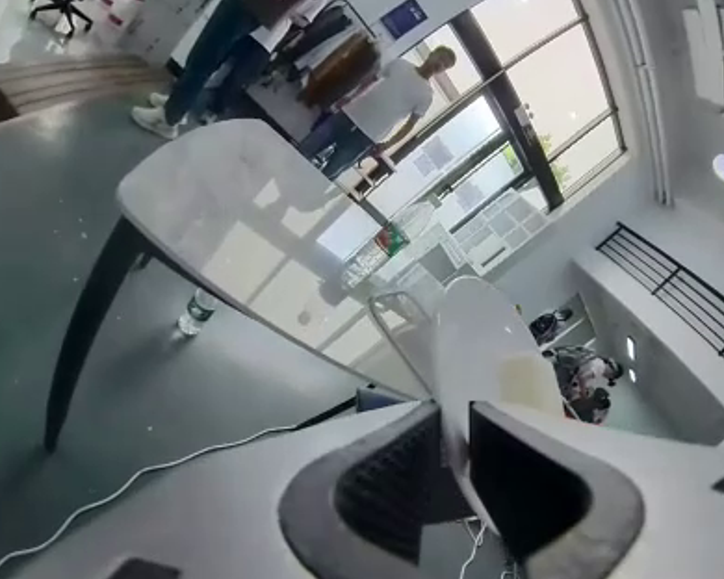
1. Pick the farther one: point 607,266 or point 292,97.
Point 607,266 sits farther back.
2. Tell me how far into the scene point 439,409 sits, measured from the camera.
Point 439,409 sits about 0.10 m away.
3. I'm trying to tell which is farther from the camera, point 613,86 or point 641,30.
That would be point 613,86.
